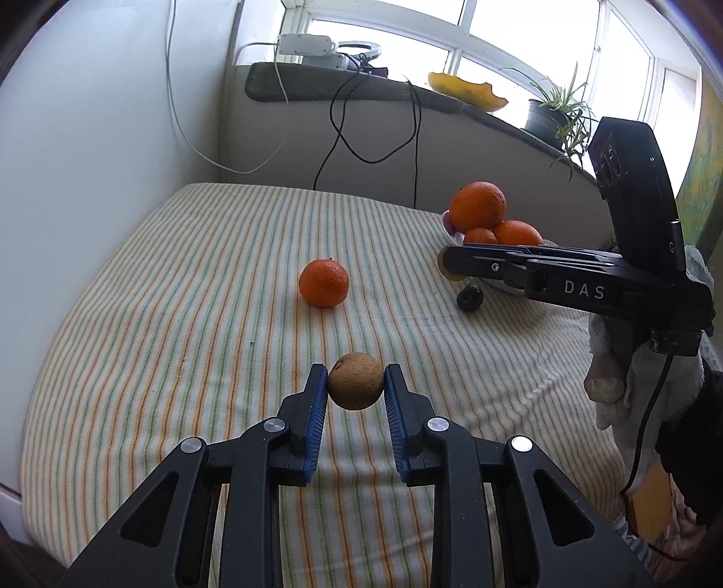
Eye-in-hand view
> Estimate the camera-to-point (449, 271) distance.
approx. 17.6 cm
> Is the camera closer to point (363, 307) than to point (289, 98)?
yes
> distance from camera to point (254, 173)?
approx. 49.5 cm
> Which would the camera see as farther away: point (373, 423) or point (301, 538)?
point (373, 423)
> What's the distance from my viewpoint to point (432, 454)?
approx. 6.9 cm
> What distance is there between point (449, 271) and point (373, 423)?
approx. 10.7 cm
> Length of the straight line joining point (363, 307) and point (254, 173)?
approx. 43.6 cm
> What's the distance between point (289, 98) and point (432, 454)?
approx. 55.1 cm
